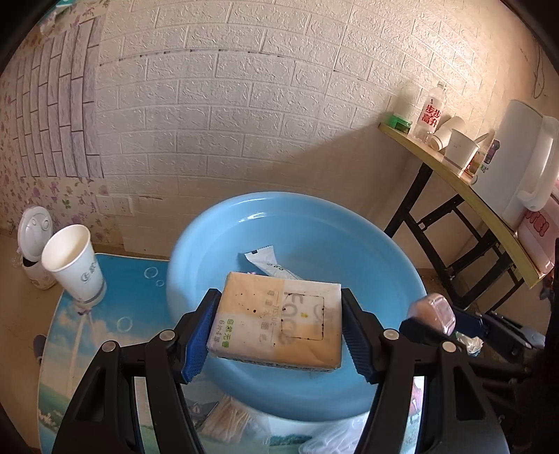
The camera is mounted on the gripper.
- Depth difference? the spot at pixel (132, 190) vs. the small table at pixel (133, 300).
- about 406 mm
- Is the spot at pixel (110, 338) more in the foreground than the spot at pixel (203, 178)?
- yes
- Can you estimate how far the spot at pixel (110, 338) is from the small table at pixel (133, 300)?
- about 60 mm
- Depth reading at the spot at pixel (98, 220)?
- about 680 mm
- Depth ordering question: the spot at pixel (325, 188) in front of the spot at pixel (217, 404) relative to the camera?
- no
